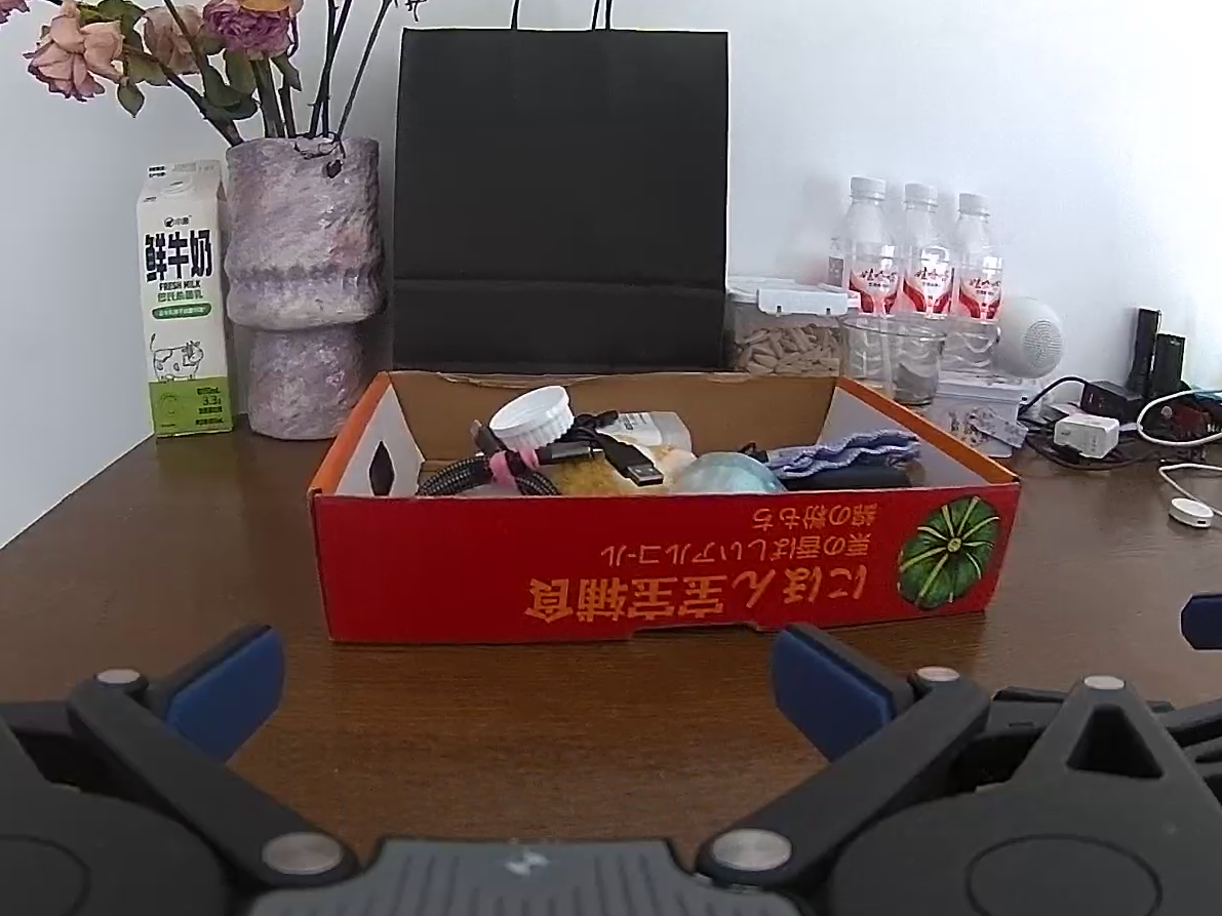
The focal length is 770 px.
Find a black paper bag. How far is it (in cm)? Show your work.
Position in the image: (562, 196)
Edge pixels: (392, 200), (726, 202)
Span in the image = sqrt((726 - 392)**2 + (202 - 200)**2) = 334 px
True span ~ 24.9 cm
Distance = focal length * true span / span in the image = 770 * 24.9 / 334 = 57.4 cm
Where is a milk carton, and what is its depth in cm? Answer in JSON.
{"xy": [183, 299], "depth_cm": 57.6}
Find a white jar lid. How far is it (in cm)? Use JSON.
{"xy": [531, 419], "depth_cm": 36.5}
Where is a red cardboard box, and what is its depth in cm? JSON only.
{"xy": [670, 565], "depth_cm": 30.9}
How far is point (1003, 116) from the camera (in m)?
0.619
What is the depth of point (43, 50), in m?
0.388
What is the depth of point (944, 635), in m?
0.314
